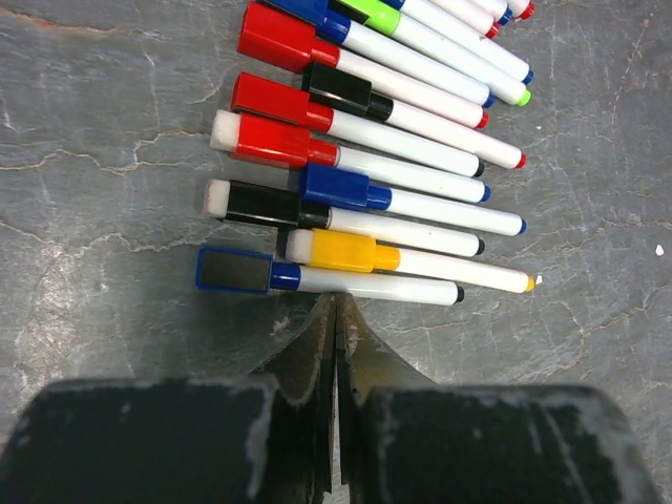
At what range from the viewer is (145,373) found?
128 millimetres

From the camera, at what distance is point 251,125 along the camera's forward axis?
0.132m

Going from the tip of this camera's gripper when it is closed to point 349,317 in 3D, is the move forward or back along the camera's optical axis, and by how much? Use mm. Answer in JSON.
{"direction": "back", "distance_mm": 32}

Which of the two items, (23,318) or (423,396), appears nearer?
(423,396)

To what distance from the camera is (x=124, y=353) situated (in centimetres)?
12.5

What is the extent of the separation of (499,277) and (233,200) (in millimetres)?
115

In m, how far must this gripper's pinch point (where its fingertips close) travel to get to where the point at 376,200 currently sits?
0.041

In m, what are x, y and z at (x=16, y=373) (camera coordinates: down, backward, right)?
(0.034, -0.115, -0.092)

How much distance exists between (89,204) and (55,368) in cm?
4.9

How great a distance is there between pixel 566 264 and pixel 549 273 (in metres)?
0.013

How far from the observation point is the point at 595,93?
0.214m

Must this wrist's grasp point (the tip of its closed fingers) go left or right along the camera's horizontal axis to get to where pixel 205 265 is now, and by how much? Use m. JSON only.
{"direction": "left", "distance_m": 0.041}

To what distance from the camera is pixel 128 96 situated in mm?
127

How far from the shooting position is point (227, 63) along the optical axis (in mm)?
139

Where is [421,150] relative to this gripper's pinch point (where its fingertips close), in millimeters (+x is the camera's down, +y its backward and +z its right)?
(-59, -11, 33)

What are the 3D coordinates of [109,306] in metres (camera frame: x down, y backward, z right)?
(0.017, -0.124, -0.071)

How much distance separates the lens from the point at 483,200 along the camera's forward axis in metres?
0.176

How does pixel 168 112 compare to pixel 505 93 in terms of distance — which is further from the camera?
pixel 505 93

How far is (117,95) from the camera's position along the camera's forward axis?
12.5 centimetres

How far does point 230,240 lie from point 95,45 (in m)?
0.072

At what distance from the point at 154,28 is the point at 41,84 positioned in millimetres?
38

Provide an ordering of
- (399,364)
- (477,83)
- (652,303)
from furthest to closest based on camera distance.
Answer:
1. (652,303)
2. (477,83)
3. (399,364)

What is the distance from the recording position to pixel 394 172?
0.508 feet

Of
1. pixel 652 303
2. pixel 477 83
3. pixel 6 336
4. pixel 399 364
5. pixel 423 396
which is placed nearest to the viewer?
pixel 423 396

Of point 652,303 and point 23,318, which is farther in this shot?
point 652,303

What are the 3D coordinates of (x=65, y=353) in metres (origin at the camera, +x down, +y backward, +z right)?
(0.030, -0.119, -0.081)
